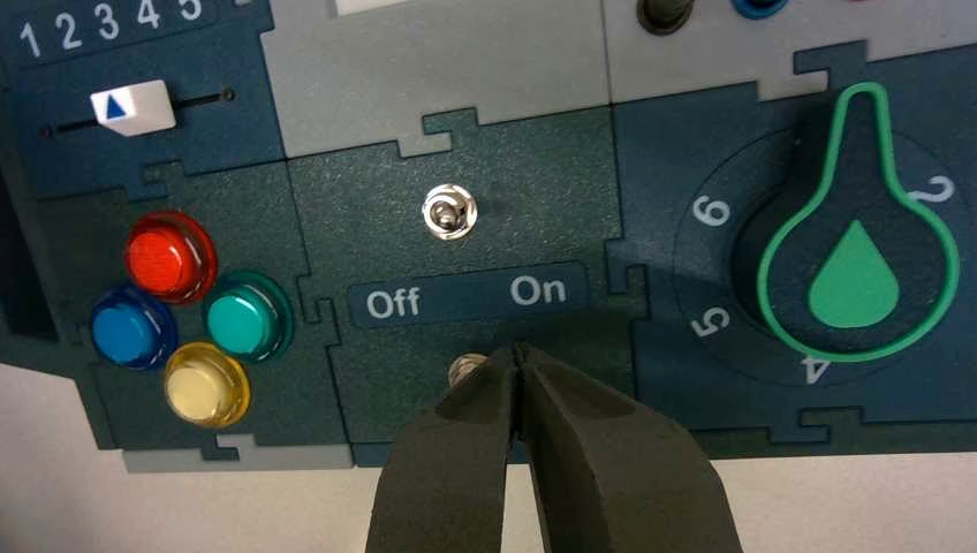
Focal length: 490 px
1. How long is the green knob at pixel column 855, row 257 please?
5.4cm.
2. How far away does the green knob at pixel column 855, row 257 sit from the point where this was shot?
11.2cm.
3. Verify: width of the top toggle switch at pixel column 447, row 212 > 4cm?
No.
4. What is the depth value of the top toggle switch at pixel column 447, row 212?
14.7cm.
